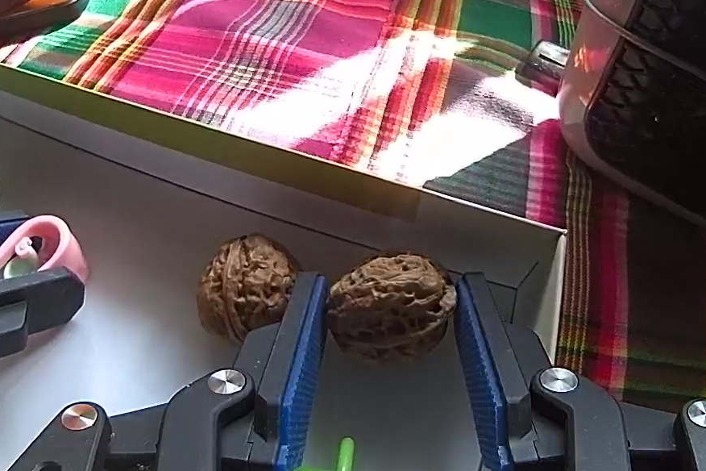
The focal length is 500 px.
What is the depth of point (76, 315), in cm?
12.2
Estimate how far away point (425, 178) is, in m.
0.168
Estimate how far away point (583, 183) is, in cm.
17.2
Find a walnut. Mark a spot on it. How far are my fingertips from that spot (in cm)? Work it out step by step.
Where the fingertips would meet: pixel (390, 298), depth ≈ 12.9 cm
Walnut: pixel (391, 310), depth ≈ 10.6 cm
Forward = object depth - fingertip depth = 10.6 - 12.9 = -2.3 cm
Right of the fingertips ≈ 0.0 cm
Down from the fingertips ≈ -0.4 cm
Distance = sqrt(forward^2 + right^2 + down^2) = sqrt((-2.3)^2 + 0.0^2 + (-0.4)^2) = 2.3 cm
